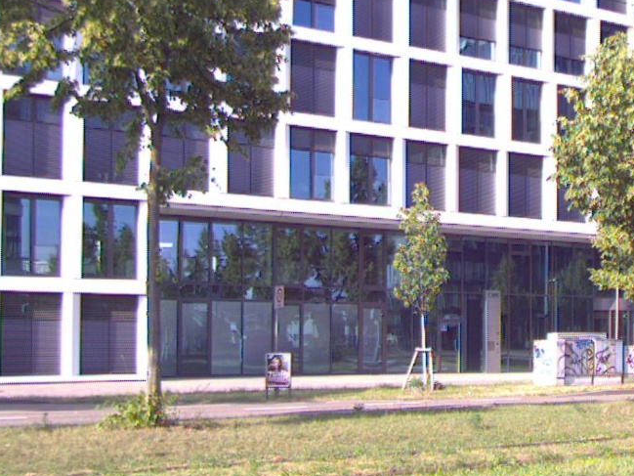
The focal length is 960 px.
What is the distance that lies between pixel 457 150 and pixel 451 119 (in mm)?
1387

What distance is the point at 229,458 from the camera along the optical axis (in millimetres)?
10351

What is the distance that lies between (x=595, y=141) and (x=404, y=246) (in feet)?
33.5

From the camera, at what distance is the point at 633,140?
16.3 m

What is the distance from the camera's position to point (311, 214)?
41.9 m

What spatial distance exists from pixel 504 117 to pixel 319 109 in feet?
30.6

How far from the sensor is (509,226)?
44.4 meters

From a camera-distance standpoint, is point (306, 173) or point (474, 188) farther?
point (474, 188)

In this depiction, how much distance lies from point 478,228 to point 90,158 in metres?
18.5

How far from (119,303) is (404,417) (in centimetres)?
2467

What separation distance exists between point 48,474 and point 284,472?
7.31 ft

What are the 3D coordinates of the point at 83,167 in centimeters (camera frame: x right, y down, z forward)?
(-847, -242, 3709)

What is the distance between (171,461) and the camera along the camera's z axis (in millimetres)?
10185

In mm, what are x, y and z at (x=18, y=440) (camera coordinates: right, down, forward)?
(-3500, 2319, 11770)

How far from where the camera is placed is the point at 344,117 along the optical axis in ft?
135

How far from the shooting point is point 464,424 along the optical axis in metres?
13.4

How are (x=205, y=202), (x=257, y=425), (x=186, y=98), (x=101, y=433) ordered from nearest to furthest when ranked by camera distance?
(x=101, y=433) < (x=257, y=425) < (x=186, y=98) < (x=205, y=202)

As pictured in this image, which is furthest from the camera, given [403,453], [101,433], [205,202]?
[205,202]

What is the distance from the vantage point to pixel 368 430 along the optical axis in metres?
12.9

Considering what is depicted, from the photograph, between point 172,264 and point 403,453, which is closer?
point 403,453

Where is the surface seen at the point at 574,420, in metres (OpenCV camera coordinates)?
(3.81, 2.59, 13.76)

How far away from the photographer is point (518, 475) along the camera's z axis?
8.79m

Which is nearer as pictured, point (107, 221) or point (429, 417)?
point (429, 417)
